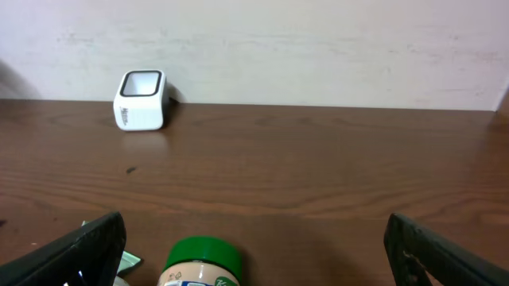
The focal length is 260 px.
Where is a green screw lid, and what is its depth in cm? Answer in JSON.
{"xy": [205, 249], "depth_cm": 20.5}
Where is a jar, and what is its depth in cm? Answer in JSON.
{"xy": [203, 264], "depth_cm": 19.4}
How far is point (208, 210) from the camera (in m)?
0.328
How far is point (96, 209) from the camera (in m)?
0.327
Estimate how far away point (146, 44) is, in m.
0.565
